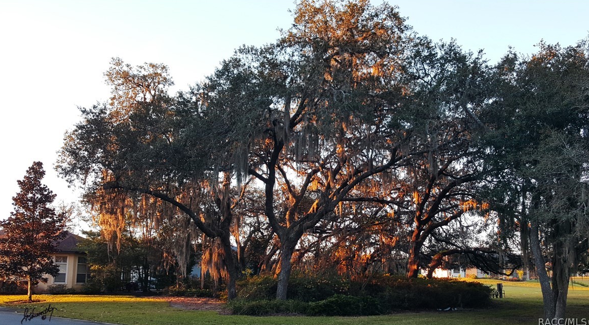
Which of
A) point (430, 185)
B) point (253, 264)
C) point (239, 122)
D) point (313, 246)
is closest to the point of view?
point (239, 122)

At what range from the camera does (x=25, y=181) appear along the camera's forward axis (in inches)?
918

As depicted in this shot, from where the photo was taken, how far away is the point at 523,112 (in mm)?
13266

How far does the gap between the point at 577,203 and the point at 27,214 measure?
908 inches

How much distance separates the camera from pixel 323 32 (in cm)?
1737

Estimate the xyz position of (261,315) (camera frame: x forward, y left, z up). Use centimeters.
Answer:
(1622, 110, -516)

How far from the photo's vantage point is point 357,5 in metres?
17.6

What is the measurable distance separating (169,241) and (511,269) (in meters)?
18.9

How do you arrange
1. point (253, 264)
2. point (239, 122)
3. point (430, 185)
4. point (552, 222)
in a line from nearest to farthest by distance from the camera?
point (552, 222) < point (239, 122) < point (430, 185) < point (253, 264)

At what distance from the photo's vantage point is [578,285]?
172 ft

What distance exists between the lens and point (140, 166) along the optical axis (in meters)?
16.8

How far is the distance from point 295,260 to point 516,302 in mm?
11562

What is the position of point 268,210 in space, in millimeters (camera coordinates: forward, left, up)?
(19394, 1032, -1933)

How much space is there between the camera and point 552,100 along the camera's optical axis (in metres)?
13.0

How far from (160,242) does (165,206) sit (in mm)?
8498

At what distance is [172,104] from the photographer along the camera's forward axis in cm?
1853

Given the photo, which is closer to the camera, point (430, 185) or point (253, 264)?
point (430, 185)

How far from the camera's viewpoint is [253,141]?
16.8m

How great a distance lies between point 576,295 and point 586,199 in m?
24.7

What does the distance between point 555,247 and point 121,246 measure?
81.5ft

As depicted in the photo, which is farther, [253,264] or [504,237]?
[253,264]

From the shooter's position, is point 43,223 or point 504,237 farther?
point 43,223

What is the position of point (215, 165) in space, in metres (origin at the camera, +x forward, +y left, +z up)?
(16.60, 2.74, -0.11)
